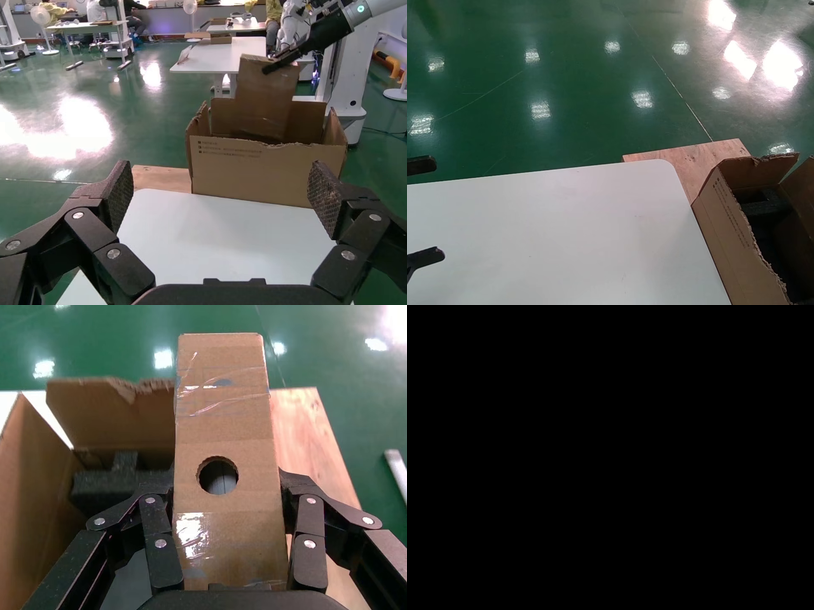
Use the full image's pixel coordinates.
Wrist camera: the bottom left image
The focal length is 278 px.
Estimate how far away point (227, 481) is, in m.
0.137
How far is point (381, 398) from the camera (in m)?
1.574
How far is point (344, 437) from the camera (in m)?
1.456
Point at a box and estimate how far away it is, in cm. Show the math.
Location: (222, 425)
Endpoints: (175, 462), (276, 461)
Apparent span = √((276 − 175)² + (462 − 461)²) = 101 px
Actual span ≈ 4.8 cm
Distance = focal length × actual span / apparent span = 278 × 4.8 / 101 = 13.2 cm
